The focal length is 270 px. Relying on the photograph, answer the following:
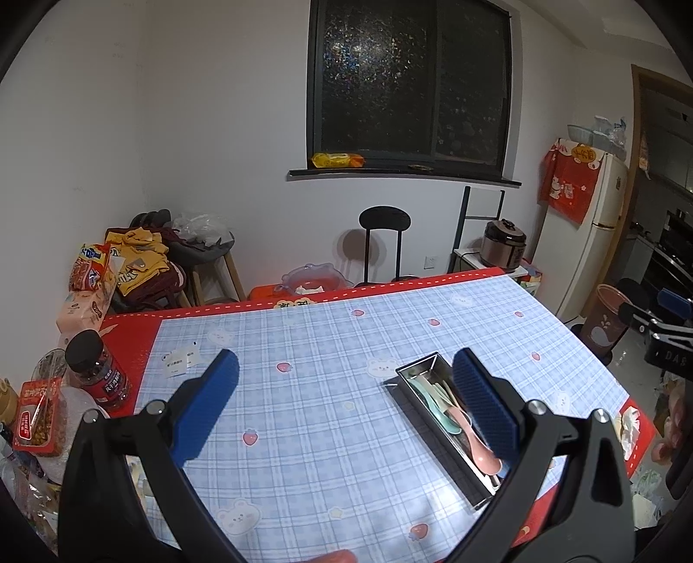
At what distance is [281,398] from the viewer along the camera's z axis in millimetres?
424

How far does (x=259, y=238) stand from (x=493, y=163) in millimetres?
1662

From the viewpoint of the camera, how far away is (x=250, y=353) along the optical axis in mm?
508

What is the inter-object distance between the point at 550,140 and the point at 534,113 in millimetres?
289

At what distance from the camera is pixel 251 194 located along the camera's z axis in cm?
118.1

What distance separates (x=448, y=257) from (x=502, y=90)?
4.362ft

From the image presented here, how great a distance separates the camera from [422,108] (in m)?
1.27

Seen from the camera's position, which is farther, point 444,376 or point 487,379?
point 444,376

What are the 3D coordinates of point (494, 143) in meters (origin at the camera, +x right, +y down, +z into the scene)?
(1.057, -0.963, 1.514)

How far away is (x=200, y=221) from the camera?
97.8 cm

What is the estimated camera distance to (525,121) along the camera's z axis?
1.31 metres

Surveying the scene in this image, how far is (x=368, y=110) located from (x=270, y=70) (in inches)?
22.15

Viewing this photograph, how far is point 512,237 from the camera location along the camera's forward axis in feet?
4.25

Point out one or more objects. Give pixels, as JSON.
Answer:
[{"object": "dark-lidded jar", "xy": [98, 368]}]

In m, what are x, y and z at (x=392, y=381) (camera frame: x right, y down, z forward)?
(0.085, 0.190, 0.463)

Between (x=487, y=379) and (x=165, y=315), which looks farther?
(x=165, y=315)

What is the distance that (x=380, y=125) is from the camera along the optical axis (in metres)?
1.27

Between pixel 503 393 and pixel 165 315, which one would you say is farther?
pixel 165 315
